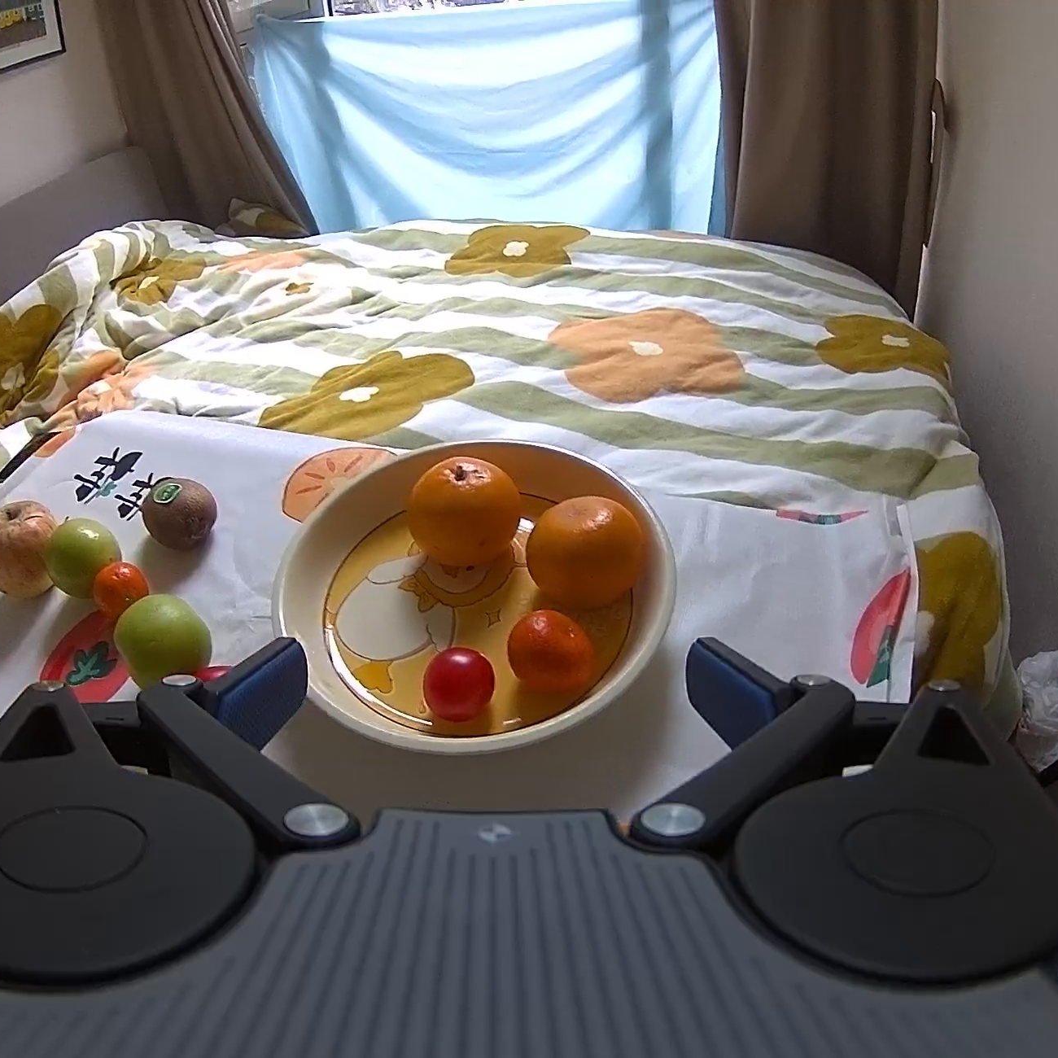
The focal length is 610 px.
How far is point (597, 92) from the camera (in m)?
1.249
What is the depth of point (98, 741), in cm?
6.5
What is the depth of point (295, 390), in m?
0.883
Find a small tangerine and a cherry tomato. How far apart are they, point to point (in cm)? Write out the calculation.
Small tangerine: at (551, 651), depth ≈ 25.2 cm
Cherry tomato: at (457, 682), depth ≈ 25.1 cm
Difference in the image plane ≈ 4.2 cm
Depth difference = 25.2 − 25.1 = 0.1 cm
Total distance = √(difference in the image plane² + depth difference²) = √(4.2² + 0.1²) = 4.2 cm
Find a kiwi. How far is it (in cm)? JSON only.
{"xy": [181, 513], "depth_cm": 35.3}
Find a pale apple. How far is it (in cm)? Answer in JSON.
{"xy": [14, 548], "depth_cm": 31.5}
